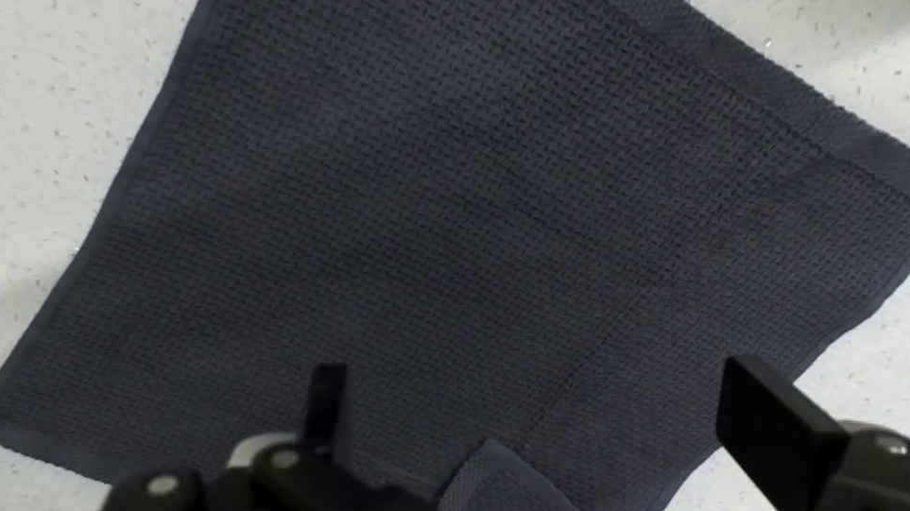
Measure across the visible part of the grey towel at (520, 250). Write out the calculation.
Actual size: about 36.7 cm
Edges: (112, 188), (877, 305)
Apparent size = sqrt((877 - 112)^2 + (305 - 188)^2) = 774 px
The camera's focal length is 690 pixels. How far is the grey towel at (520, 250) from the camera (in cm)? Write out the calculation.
Depth = focal length * actual size / apparent size = 690 * 36.7 / 774 = 32.7 cm
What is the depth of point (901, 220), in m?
0.324
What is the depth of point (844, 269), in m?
0.333
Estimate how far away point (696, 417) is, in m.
0.370
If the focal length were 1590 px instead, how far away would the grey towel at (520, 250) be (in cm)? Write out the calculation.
Depth = focal length * actual size / apparent size = 1590 * 36.7 / 774 = 75.4 cm
